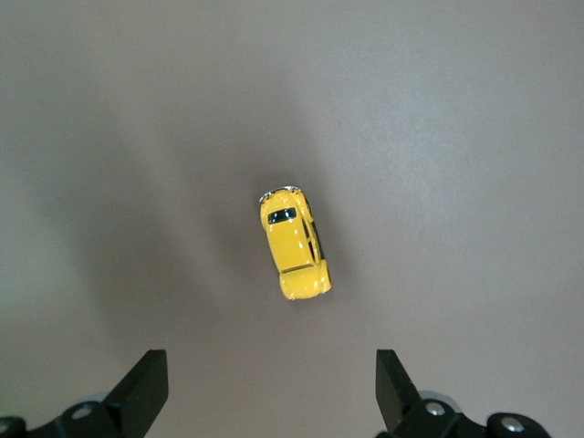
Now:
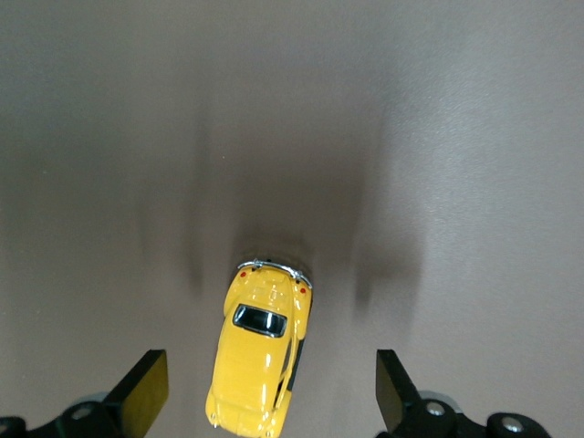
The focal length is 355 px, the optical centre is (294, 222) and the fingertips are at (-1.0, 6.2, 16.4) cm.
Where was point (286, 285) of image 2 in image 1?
[287, 195]
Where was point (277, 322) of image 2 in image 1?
[291, 211]
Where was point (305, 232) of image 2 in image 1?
[283, 166]
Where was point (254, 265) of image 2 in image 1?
[266, 196]
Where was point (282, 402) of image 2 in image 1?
[320, 261]
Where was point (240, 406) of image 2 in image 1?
[296, 267]
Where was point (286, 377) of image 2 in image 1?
[313, 241]
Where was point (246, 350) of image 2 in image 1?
[283, 232]
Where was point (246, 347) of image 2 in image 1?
[282, 231]
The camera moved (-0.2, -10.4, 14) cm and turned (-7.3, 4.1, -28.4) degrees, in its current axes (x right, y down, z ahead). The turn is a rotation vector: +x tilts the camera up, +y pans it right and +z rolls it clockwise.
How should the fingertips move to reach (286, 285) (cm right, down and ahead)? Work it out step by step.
Match in image 1: (287, 195)
Lens distortion: small
Without the rotation = (287, 195) rotated by (7.3, -4.1, 28.4) degrees = (287, 144)
Disparity in y = 144 − 285 = -141 px
Pixels from centre = 144 − 222 = -78 px
Depth = (focal length × move down − pixels from centre × move ahead) ÷ disparity = (355 × (-10.4) − (-78) × 14) ÷ (-141) = (-3692 − (-1092)) ÷ (-141) = -2600 ÷ (-141) = 18.4 cm
Right of the camera = (x − centre x) × depth ÷ focal length = (286 − 294) × 18.4 ÷ 355 = -0.4 cm
Down from the camera = (y − centre y) × depth ÷ focal length = (285 − 222) × 18.4 ÷ 355 = 3.3 cm
From the fingertips = (right, down, depth) − fingertips = (-0.4, 3.3, 18.4) − (-1.0, 6.2, 16.4) = (0.6, -2.9, 2.0) cm
Between the fingers? no
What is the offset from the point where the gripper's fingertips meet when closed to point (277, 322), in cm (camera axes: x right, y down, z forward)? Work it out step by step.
Match in image 1: (291, 211)
Lens distortion: small
Without the rotation = (291, 211) rotated by (7.3, -4.1, 28.4) degrees = (283, 161)
Disparity in y = 161 − 322 = -161 px
Pixels from centre = 161 − 222 = -61 px
Depth = (focal length × move down − pixels from centre × move ahead) ÷ disparity = (355 × (-10.4) − (-61) × 14) ÷ (-161) = (-3692 − (-854)) ÷ (-161) = -2838 ÷ (-161) = 17.6 cm
Right of the camera = (x − centre x) × depth ÷ focal length = (277 − 294) × 17.6 ÷ 355 = -0.8 cm
Down from the camera = (y − centre y) × depth ÷ focal length = (322 − 222) × 17.6 ÷ 355 = 5.0 cm
From the fingertips = (right, down, depth) − fingertips = (-0.8, 5.0, 17.6) − (-1.0, 6.2, 16.4) = (0.2, -1.2, 1.2) cm
Between the fingers? maybe
